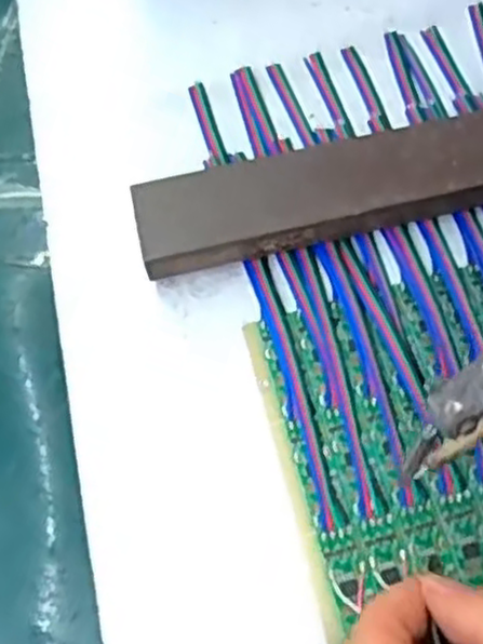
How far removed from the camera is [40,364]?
291 millimetres

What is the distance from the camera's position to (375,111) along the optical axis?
279 mm

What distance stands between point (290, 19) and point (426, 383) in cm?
15.1

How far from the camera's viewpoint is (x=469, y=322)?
10.09 inches

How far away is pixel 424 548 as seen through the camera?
236 mm

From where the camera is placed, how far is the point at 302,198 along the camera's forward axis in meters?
0.25

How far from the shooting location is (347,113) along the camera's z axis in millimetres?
282

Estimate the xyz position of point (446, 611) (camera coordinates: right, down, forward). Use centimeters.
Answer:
(5.2, 7.1, 21.2)

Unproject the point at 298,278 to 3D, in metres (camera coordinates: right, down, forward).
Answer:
(0.019, -0.015, 0.259)

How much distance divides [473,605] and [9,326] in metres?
0.18

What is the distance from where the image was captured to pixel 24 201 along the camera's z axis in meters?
0.31

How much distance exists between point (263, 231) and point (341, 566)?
9.9 centimetres

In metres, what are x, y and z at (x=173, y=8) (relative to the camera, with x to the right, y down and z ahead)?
(-0.027, -0.124, 0.291)

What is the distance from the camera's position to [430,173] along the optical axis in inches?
9.89

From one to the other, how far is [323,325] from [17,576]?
0.13 m

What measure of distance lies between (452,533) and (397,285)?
0.08 meters

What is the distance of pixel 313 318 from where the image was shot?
10.10 inches
